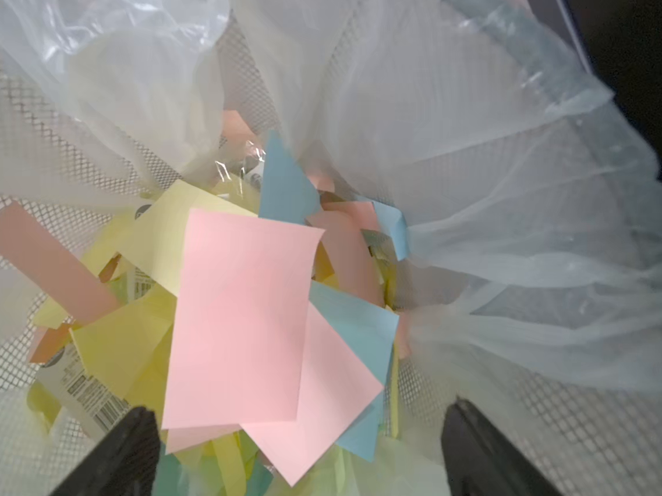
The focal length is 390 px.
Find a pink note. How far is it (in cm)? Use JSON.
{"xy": [342, 386], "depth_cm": 15.4}
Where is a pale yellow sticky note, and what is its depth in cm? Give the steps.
Pixel: (117, 343)
Edge pixels: (90, 375), (152, 288)
Size in pixels = sqrt((152 - 90)^2 + (375 - 288)^2) = 107 px
True size: about 4.7 cm
Distance = focal length * true size / size in pixels = 390 * 4.7 / 107 = 17.1 cm
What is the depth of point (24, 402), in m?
0.167
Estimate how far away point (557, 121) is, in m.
0.100
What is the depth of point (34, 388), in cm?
16.9
